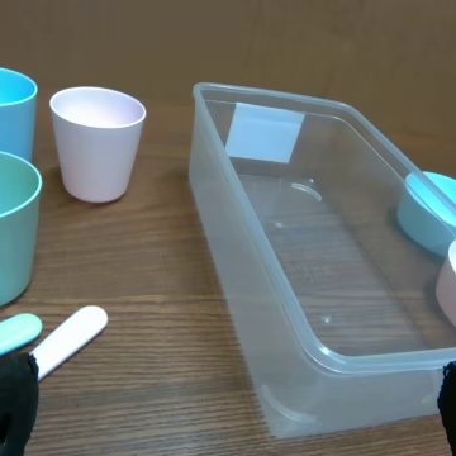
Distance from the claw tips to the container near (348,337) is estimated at 252 millimetres.
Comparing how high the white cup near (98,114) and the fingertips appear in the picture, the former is higher.
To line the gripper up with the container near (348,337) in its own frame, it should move 85 millimetres to the right and 149 millimetres down.
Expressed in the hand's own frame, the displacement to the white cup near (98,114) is 131 millimetres to the left, 1 millimetre up and 311 millimetres forward.
